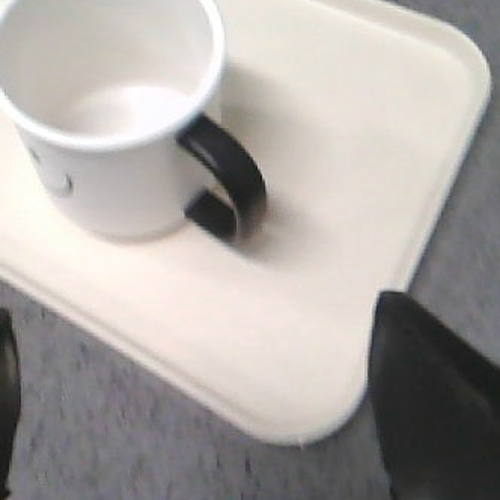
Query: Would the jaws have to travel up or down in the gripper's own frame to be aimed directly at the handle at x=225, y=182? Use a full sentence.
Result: For pointing at the handle at x=225, y=182, the required vertical shift in the gripper frame is down.
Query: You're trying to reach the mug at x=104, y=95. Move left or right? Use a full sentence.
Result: Relative to my fingers, the mug at x=104, y=95 is on my left.
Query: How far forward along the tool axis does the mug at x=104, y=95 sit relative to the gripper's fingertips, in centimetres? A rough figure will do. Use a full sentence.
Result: The forward offset of the mug at x=104, y=95 from the gripper's fingertips along the gripper's axis is 27 centimetres.
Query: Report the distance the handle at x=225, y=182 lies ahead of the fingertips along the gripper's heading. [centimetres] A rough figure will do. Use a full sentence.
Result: Measured along the approach axis, the fingertips are short of the handle at x=225, y=182 by 16 centimetres.
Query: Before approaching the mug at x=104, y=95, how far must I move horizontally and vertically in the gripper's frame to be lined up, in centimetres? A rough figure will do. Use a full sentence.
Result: The sideways and vertical offset from the gripper's axis to the mug at x=104, y=95 is 5 centimetres left and 4 centimetres down.
